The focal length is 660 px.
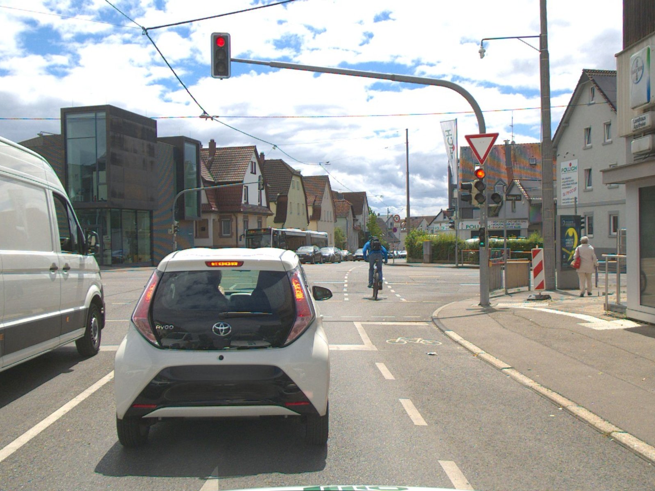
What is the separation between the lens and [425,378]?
776 centimetres

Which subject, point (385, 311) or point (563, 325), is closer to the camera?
point (563, 325)

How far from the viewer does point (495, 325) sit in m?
12.0

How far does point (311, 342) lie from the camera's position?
192 inches

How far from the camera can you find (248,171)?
64190 mm

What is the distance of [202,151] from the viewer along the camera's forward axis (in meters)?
66.5

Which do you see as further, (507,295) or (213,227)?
(213,227)

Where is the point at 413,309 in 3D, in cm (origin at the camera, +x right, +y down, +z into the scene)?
(207, 149, 1597)

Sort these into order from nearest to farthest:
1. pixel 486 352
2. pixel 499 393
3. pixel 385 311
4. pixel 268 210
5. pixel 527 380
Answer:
pixel 499 393 → pixel 527 380 → pixel 486 352 → pixel 385 311 → pixel 268 210

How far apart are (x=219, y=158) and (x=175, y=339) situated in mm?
61662

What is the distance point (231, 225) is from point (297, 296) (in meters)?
57.9

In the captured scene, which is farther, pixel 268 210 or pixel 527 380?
pixel 268 210

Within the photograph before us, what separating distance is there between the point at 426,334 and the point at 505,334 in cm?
140

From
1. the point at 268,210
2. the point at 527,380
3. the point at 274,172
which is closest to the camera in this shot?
the point at 527,380

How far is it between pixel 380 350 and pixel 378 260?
9628 millimetres

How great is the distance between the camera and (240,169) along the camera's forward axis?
63207 millimetres

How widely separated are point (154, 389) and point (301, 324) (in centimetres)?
113

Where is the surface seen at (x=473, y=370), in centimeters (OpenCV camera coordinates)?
(185, 151, 840)

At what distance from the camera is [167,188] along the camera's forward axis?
1945 inches

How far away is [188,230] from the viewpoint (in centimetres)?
5279

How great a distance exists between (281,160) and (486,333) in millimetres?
69791

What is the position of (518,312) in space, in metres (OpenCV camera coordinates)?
(3.94, 1.31, 13.67)

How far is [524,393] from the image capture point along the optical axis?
702 cm
